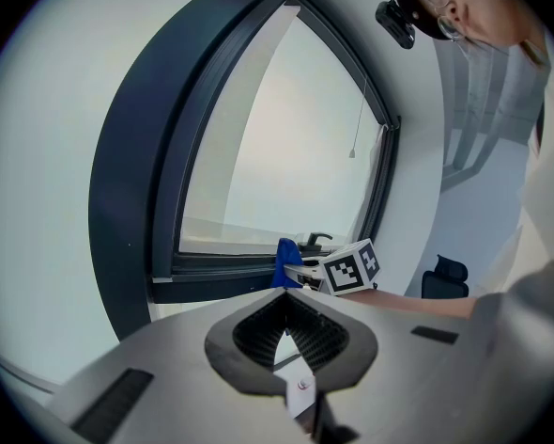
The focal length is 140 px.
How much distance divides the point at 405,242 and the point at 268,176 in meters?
0.71

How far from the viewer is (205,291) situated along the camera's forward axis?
0.825ft

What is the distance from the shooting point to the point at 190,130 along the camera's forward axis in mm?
154

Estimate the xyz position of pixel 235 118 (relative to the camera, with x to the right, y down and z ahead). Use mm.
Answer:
(-89, -214, 249)

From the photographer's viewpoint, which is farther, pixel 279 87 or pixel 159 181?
pixel 279 87

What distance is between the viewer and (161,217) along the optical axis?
0.549 feet

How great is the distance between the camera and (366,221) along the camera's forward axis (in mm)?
664

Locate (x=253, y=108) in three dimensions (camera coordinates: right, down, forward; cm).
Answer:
(-5.3, -25.0, 26.1)

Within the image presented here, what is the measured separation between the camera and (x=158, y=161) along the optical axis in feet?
0.46

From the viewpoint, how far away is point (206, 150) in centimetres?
24.1

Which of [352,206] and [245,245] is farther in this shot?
[352,206]

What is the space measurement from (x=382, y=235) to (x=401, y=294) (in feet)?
1.05

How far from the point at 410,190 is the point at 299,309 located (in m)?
0.83

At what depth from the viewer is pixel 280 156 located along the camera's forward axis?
33.7 cm

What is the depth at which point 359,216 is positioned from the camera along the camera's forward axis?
26.55 inches

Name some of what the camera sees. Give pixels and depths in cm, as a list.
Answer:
- cloth (287, 261): 32.4 cm

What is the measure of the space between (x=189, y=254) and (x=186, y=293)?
79 millimetres

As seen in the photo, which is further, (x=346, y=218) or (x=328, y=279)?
(x=346, y=218)
